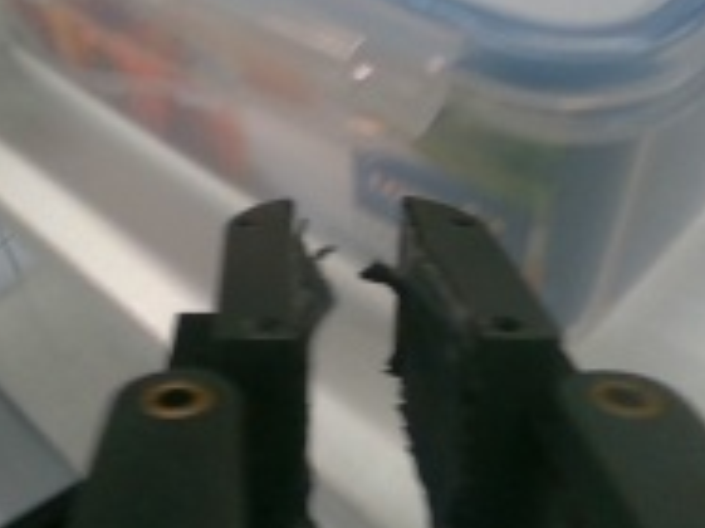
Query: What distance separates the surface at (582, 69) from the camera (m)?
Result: 0.101 m
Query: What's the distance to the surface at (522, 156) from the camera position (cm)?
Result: 10.5 cm
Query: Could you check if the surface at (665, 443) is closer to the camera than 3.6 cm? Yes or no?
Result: no
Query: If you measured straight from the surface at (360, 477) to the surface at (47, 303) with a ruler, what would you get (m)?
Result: 0.309 m
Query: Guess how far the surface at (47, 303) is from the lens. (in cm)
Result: 39.8 cm
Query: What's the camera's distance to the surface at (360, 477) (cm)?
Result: 13.0 cm
